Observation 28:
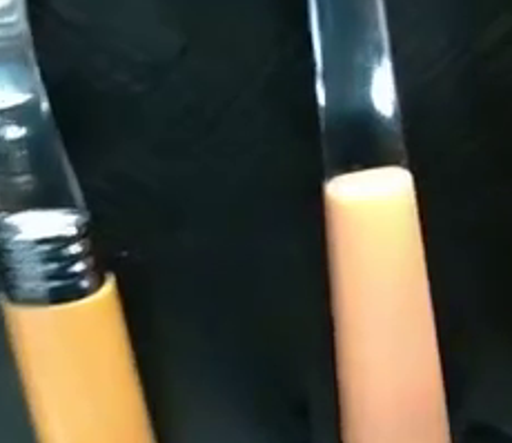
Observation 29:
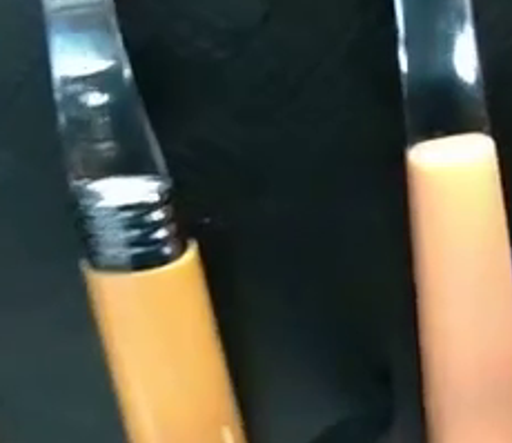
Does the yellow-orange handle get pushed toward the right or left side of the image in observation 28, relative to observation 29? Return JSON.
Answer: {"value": "left"}
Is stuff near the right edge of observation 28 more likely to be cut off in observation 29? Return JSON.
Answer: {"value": "yes"}
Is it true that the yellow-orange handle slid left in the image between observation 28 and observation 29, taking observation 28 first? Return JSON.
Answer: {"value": "no"}
